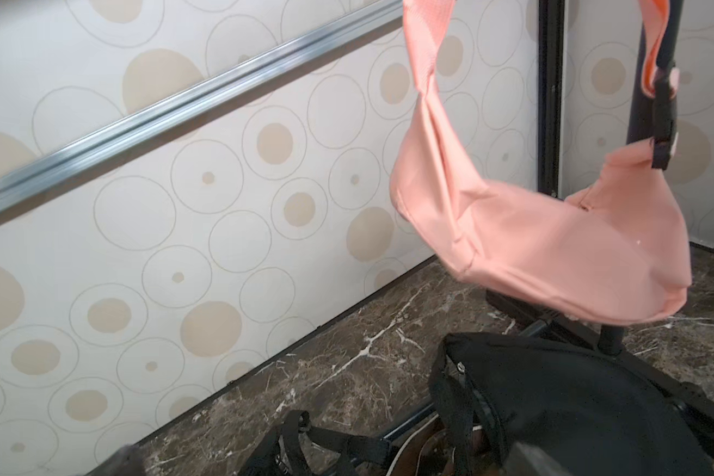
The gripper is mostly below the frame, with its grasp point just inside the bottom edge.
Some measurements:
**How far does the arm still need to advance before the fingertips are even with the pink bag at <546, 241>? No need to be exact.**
14 cm

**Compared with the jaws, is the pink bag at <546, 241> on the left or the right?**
right

